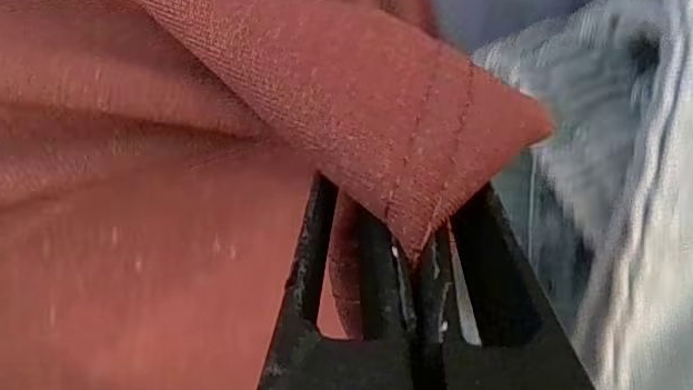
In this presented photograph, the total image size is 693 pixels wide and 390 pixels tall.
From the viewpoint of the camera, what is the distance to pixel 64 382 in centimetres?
20.8

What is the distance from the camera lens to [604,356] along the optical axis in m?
0.18

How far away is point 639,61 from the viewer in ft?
0.68

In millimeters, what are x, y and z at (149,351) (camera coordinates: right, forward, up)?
(-58, 210, -45)

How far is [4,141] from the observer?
7.88 inches

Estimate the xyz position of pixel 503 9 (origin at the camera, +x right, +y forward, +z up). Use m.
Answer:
(0.053, 0.240, 0.063)

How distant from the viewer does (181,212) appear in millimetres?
213

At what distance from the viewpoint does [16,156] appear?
0.657 ft

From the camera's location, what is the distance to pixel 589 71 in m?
0.21

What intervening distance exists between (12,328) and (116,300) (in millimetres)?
31

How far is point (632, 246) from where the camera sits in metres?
0.18

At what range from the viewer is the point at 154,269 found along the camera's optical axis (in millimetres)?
212

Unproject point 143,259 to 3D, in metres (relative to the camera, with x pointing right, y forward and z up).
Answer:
(-0.060, 0.212, -0.019)
